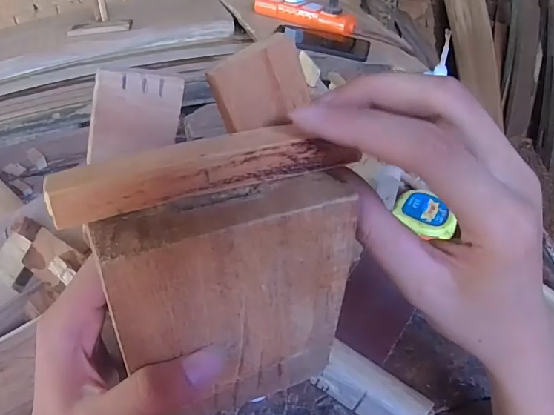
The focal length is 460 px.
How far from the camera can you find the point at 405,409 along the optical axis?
0.983ft

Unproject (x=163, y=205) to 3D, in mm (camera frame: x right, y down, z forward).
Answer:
(-41, -1, 163)

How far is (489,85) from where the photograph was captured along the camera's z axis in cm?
212.1

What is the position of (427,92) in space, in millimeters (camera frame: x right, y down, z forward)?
(58, -44, 162)

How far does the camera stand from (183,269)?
0.501 feet

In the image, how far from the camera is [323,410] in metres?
0.320

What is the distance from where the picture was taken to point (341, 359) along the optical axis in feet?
1.054

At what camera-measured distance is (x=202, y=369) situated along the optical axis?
17.3 cm

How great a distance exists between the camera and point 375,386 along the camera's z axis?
31.1 cm

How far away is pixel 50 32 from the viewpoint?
2.606 feet

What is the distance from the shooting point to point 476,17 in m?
2.155
